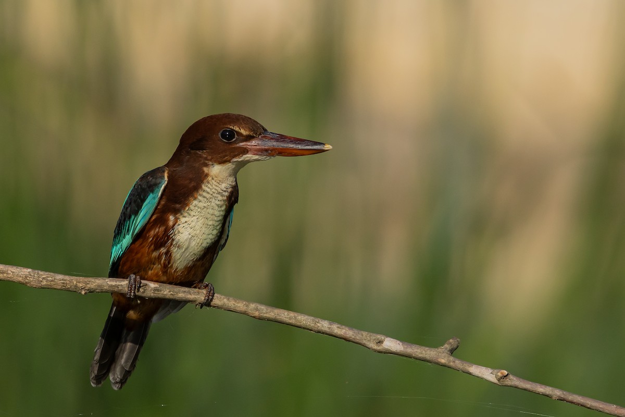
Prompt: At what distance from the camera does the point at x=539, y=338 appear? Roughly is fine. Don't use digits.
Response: eighty centimetres

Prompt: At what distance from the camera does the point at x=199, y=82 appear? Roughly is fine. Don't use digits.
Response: eighty-one centimetres

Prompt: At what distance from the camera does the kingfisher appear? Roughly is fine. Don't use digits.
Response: sixty-five centimetres

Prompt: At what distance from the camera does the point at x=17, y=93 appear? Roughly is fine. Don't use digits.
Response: eighty-two centimetres

